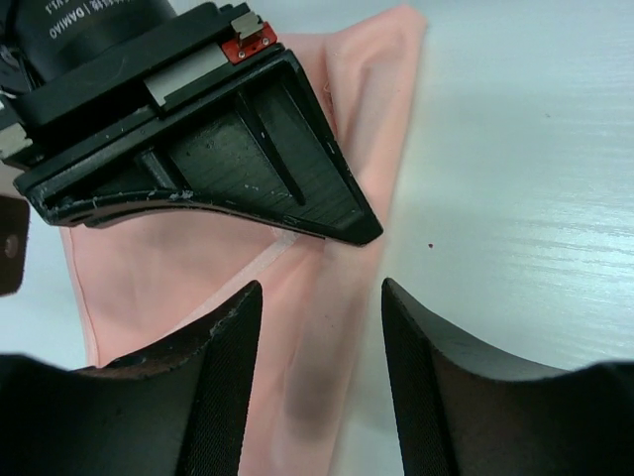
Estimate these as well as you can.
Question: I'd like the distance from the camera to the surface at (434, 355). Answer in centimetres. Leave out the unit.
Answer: 8.2

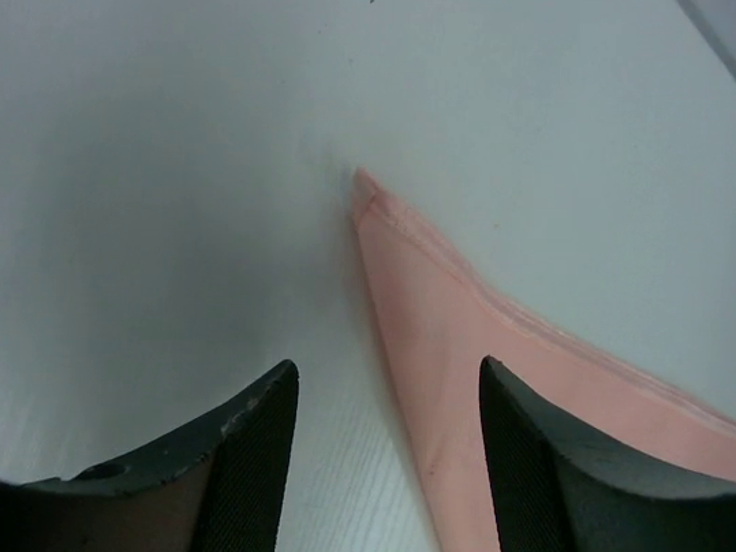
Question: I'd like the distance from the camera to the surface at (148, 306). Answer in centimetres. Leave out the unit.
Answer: 14.1

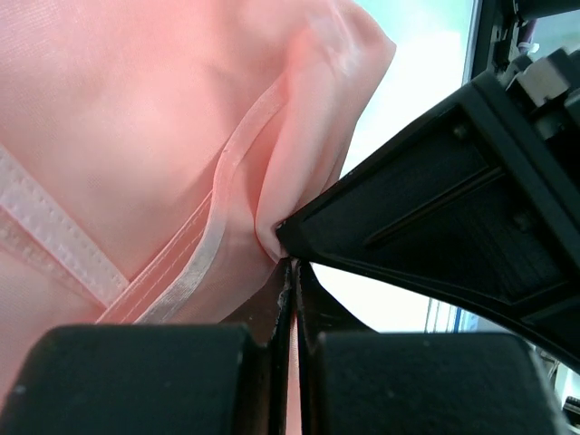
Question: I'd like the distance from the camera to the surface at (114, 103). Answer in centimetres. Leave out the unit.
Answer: 9.9

